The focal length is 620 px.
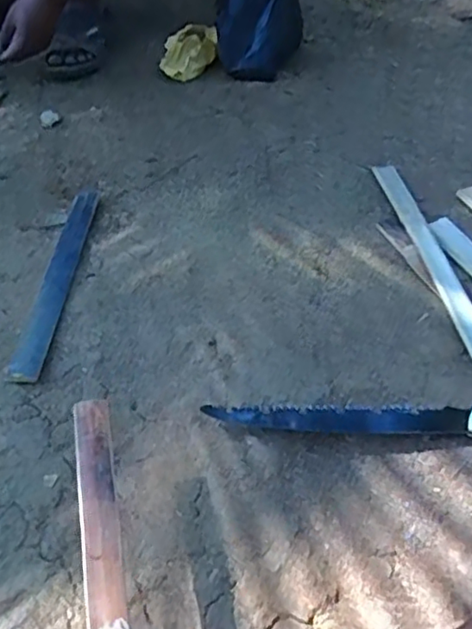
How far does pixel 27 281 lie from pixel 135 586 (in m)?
0.437

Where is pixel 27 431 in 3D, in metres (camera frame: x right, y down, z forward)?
(-0.234, 0.131, 0.685)

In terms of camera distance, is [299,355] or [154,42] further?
[154,42]

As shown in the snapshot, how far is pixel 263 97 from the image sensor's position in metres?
1.180

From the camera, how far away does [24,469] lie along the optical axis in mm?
653

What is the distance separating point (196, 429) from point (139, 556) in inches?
5.97

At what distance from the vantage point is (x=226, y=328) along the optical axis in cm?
77.2

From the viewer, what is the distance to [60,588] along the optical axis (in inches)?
23.00

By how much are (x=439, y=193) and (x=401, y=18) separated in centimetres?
64.3

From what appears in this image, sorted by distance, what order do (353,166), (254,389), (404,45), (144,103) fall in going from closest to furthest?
(254,389) < (353,166) < (144,103) < (404,45)

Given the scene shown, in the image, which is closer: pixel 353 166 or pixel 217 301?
pixel 217 301

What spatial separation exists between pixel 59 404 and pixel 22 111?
67.4 centimetres

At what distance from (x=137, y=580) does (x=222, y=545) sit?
8.7 centimetres

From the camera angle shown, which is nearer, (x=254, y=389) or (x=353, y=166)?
(x=254, y=389)

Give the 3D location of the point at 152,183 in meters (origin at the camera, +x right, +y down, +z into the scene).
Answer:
(-0.136, -0.213, 1.002)

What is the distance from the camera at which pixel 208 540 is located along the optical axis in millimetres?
613

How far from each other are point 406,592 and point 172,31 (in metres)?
1.192

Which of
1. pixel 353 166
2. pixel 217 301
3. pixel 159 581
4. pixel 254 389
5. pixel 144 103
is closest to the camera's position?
pixel 159 581

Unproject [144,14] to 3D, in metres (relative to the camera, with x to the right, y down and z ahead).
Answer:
(-0.210, -0.686, 1.410)

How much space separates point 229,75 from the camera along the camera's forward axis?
4.028ft

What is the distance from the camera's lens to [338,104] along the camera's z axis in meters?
1.146

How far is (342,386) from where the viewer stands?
72.6cm

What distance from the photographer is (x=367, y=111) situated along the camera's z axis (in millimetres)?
1124
